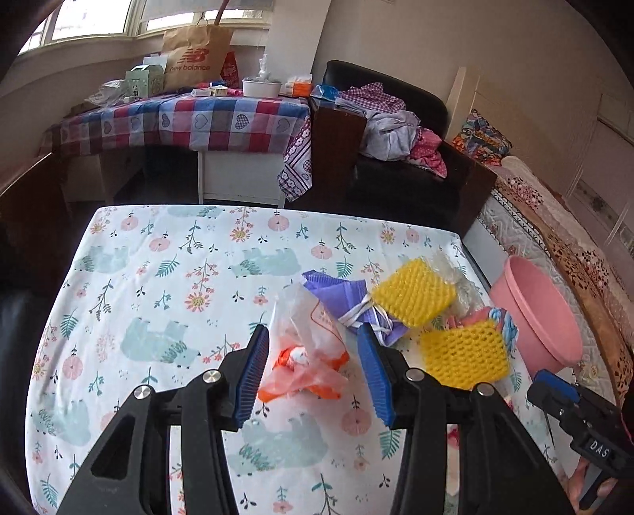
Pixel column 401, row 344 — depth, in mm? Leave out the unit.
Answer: 202
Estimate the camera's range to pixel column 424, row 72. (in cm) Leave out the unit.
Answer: 107.6
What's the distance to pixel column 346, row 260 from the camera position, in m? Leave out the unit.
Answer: 0.263
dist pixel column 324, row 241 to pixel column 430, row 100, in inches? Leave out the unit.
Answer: 58.4
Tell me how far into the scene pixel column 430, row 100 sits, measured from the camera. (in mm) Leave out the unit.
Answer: 1114
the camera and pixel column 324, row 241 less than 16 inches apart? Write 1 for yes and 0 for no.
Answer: 1
